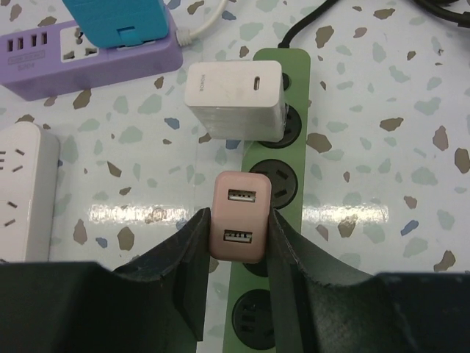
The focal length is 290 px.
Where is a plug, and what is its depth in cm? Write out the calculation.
Position in the image: (242, 194)
Edge pixels: (235, 260), (244, 173)
Span in the image = √((244 − 235)² + (260 − 173)²) = 87 px
True span ≈ 3.8 cm
Depth = focal length × true span ÷ span in the image = 290 × 3.8 ÷ 87 = 12.7 cm
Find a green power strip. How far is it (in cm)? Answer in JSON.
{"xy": [294, 60], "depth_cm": 22.4}
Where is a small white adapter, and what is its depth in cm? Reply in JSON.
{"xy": [236, 97], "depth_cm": 16.0}
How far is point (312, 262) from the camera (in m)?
0.082
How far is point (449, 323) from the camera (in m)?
0.031
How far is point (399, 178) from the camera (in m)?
0.226
